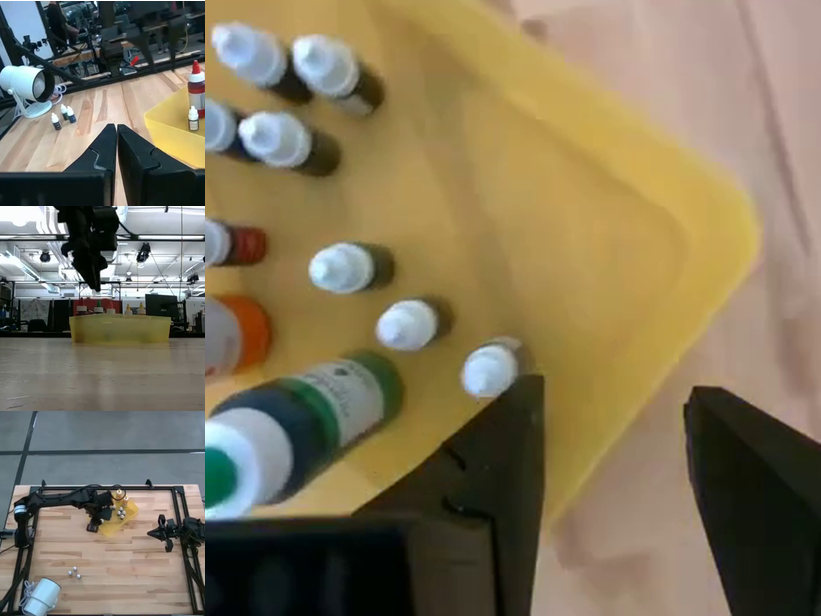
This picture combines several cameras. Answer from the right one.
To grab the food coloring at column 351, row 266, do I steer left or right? left
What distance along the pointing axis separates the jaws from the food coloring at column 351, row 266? around 96 mm
